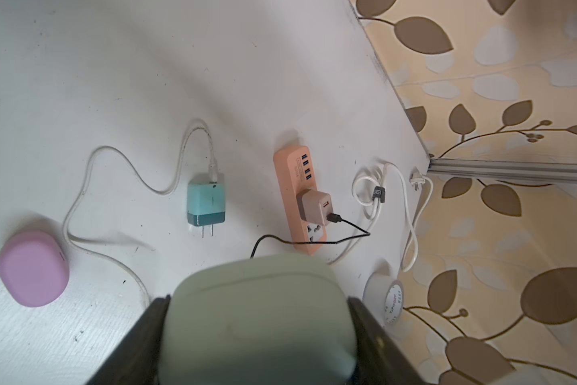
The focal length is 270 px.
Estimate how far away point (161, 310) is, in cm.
8.6
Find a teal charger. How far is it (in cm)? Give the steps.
Pixel: (206, 196)
Edge pixels: (206, 183), (206, 225)
Apparent size = 225 - 183 = 42 px
Actual size ~ 4.6 cm
Depth = focal length * actual size / apparent size = 270 * 4.6 / 42 = 29.6 cm
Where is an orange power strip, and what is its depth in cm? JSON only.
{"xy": [294, 169], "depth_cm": 39.1}
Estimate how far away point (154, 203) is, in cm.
29.8
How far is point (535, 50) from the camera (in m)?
0.453
